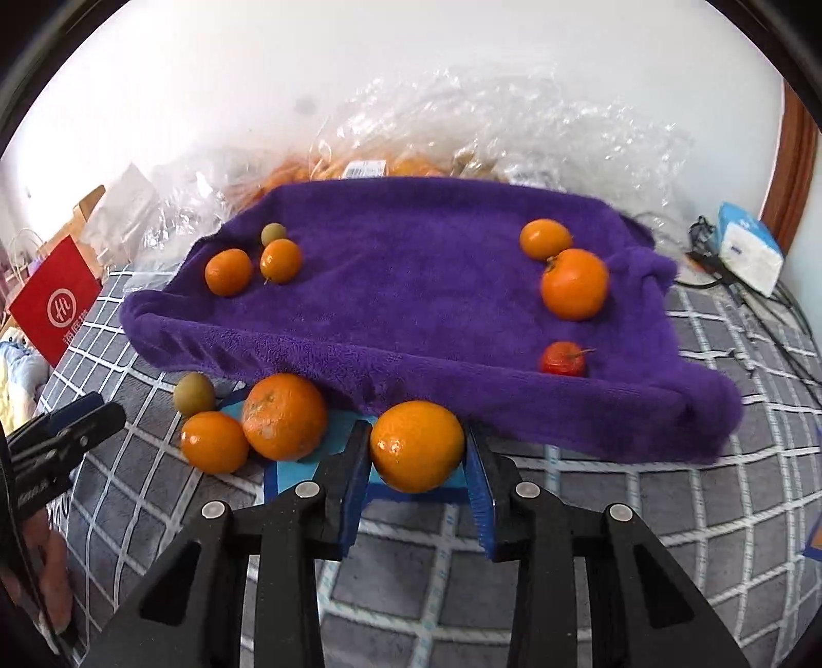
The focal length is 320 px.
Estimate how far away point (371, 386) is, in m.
0.131
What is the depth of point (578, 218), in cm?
22.9
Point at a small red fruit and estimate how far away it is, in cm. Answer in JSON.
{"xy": [563, 358], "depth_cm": 13.7}
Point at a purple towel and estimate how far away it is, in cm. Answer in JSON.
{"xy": [415, 293], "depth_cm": 19.8}
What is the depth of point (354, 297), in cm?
19.9
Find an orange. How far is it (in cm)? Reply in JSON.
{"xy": [417, 439], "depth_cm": 9.8}
